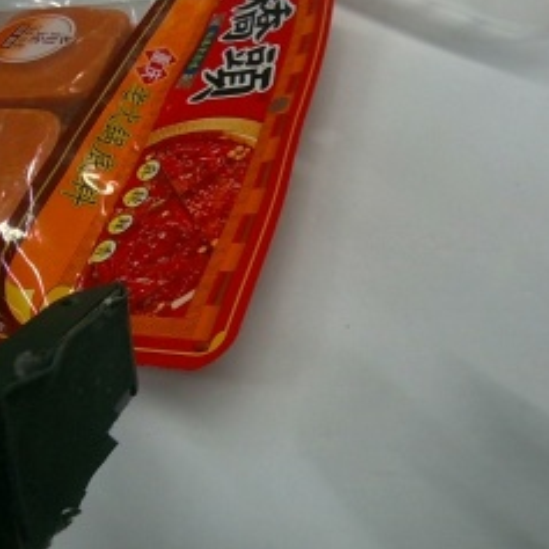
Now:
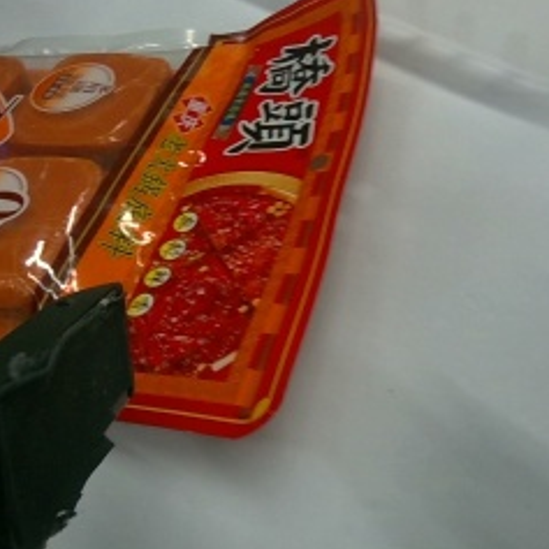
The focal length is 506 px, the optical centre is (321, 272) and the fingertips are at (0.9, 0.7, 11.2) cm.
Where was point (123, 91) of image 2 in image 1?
[83, 42]
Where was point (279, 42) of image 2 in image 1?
out of view
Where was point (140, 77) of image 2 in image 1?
[99, 28]
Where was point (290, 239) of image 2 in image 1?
[249, 181]
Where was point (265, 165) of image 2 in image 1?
[226, 111]
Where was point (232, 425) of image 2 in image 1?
[189, 357]
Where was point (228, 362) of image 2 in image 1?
[186, 300]
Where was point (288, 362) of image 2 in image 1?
[244, 298]
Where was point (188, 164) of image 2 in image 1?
[151, 114]
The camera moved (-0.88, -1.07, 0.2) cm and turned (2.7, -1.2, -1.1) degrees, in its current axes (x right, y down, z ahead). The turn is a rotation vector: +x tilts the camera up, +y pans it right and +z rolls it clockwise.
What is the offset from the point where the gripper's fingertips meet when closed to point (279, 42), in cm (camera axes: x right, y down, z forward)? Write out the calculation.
Match in image 1: out of view, so can't triangulate
Depth by eye ≈ 21.5 cm
Right of the camera = (x − centre x) × depth ÷ focal length = (279 − 321) × 21.5 ÷ 506 = -1.8 cm
Down from the camera = (y − centre y) × depth ÷ focal length = (42 − 272) × 21.5 ÷ 506 = -9.8 cm
From the fingertips = (right, down, depth) − fingertips = (-1.8, -9.8, 21.5) − (0.9, 0.7, 11.2) = (-2.7, -10.5, 10.3) cm
Would the fingertips close on that exact spot? no
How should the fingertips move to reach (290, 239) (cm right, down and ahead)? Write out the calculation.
Match in image 1: (249, 181)
Lens distortion: small
Corrected for the turn = (249, 181) rotated by (-2.7, 1.2, 1.1) degrees = (262, 204)
Parallax in y = 204 − 239 = -35 px
Pixels from centre = 204 − 272 = -68 px
Depth = (focal length × move down − pixels from centre × move ahead) ÷ parallax = (506 × (-1.07) − (-68) × 0.2) ÷ (-35) = (-541.42 − (-13.6)) ÷ (-35) = -527.82 ÷ (-35) = 15.1 cm
Right of the camera = (x − centre x) × depth ÷ focal length = (290 − 321) × 15.1 ÷ 506 = -0.9 cm
Down from the camera = (y − centre y) × depth ÷ focal length = (239 − 272) × 15.1 ÷ 506 = -1.0 cm
From the fingertips = (right, down, depth) − fingertips = (-0.9, -1.0, 15.1) − (0.9, 0.7, 11.2) = (-1.8, -1.7, 3.9) cm
Would the fingertips close on that exact spot? no
